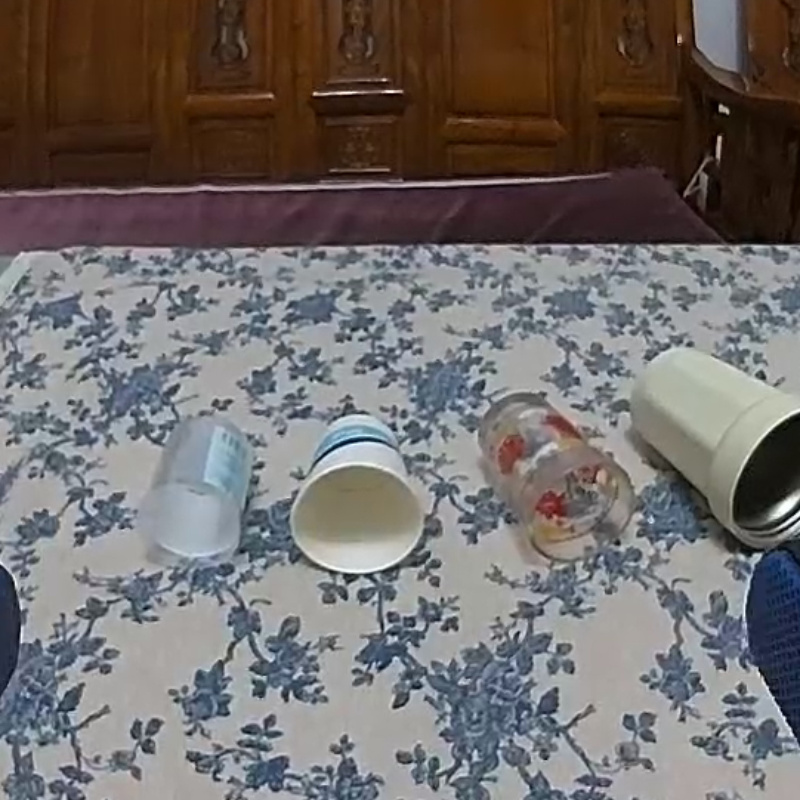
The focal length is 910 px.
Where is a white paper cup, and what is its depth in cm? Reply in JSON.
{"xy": [358, 512], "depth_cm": 48.1}
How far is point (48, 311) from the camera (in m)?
0.785
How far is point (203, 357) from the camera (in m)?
0.723
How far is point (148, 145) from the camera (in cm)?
155.7
